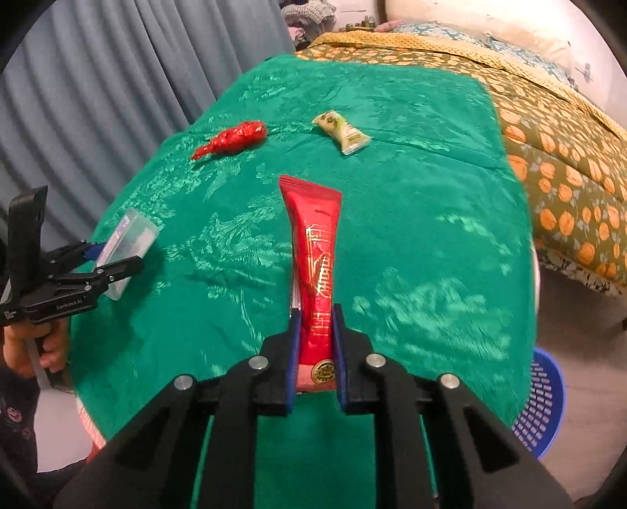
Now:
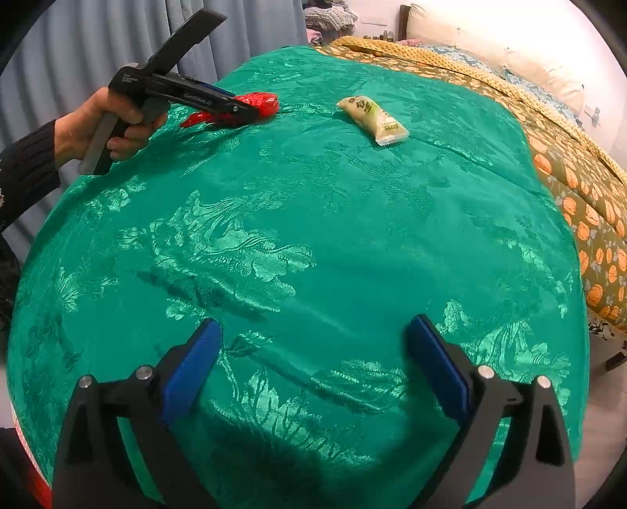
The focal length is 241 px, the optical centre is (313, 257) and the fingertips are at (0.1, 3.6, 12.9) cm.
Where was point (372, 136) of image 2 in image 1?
[340, 147]
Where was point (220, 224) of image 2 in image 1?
[235, 235]
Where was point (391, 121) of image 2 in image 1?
[353, 132]
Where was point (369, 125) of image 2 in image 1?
[337, 137]
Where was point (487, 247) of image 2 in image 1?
[432, 226]
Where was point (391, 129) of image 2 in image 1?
[353, 139]
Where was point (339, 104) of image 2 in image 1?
[314, 121]
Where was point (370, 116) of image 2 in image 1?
[337, 130]
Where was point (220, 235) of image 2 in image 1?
[236, 242]
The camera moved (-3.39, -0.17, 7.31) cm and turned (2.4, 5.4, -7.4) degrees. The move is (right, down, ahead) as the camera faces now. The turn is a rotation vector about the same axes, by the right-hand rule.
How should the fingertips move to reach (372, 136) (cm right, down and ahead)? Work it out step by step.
In image 1: (340, 147)
Lens distortion: too large to triangulate
Depth ≈ 22.0 cm
Right of the camera ≈ 6.1 cm
Down from the camera ≈ -12.5 cm
From the fingertips = (right, down, depth) − fingertips = (6.1, -12.5, 22.0) − (0.1, 3.6, 12.9) = (6.0, -16.1, 9.1) cm
Is that point where the fingertips would close? no
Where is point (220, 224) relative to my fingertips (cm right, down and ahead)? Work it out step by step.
In image 1: (235, 235)
Lens distortion: small
Without the rotation = (235, 235) rotated by (-2.4, -5.4, 7.4) degrees = (212, 233)
Shift in y = 233 − 224 = 9 px, too small to triangulate
Depth ≈ 15.3 cm
Right of the camera ≈ -6.2 cm
Down from the camera ≈ -2.2 cm
From the fingertips = (right, down, depth) − fingertips = (-6.2, -2.2, 15.3) − (0.1, 3.6, 12.9) = (-6.3, -5.8, 2.4) cm
Is that point where the fingertips would close? no
